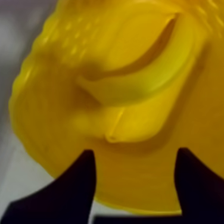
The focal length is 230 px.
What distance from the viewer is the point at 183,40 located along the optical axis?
27.1 centimetres

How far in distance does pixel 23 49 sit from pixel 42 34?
0.127 meters

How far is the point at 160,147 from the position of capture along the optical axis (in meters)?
0.275

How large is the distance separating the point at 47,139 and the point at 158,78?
0.152m

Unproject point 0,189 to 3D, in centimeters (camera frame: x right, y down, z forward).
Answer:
(-16.0, 10.8, 28.5)

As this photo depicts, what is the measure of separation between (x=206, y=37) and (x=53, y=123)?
21.0cm

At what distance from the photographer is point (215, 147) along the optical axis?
20.2 centimetres

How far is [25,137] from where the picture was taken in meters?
0.165

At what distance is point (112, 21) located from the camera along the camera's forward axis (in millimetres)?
265

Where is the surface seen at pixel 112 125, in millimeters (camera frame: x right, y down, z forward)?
(0, 16, 279)

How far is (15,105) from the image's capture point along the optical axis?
0.539 feet

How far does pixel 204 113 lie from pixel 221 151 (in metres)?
0.062

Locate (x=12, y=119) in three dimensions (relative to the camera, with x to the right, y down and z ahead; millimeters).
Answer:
(-75, 5, 163)

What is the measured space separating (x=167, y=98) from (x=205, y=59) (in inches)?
2.80

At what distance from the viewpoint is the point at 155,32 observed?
0.891ft

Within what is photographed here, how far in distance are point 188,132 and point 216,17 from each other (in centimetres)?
14.2

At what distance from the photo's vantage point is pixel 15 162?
0.931 feet

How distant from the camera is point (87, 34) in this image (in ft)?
0.797

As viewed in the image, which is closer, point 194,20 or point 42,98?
point 42,98

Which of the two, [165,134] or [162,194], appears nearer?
[162,194]
